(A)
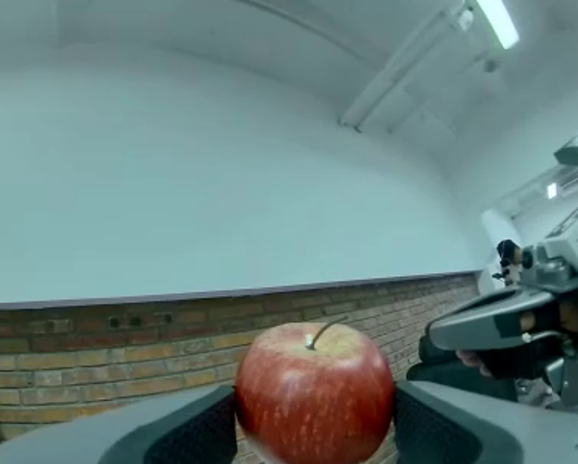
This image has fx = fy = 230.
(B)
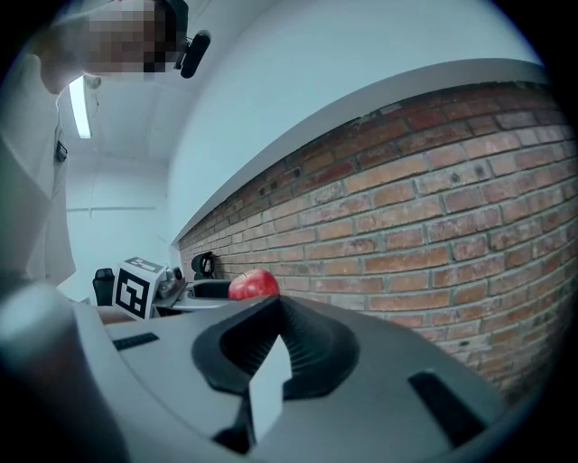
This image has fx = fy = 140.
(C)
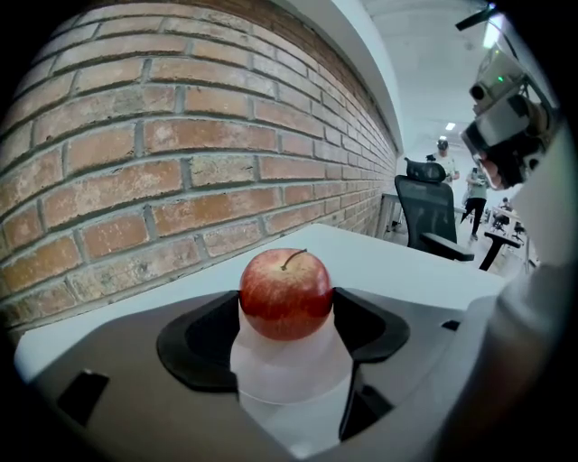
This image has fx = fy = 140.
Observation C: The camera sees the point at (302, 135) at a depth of 11 inches.
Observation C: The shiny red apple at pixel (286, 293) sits 3 inches from the camera.
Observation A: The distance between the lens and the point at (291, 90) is 67 inches.
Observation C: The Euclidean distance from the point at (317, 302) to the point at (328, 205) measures 16 inches.
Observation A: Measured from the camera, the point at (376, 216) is 55 inches away.
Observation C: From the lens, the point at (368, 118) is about 23 inches away.
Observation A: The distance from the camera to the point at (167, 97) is 42 inches.
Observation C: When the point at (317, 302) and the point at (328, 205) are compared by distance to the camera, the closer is the point at (317, 302).
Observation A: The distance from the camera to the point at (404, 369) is 42 inches.
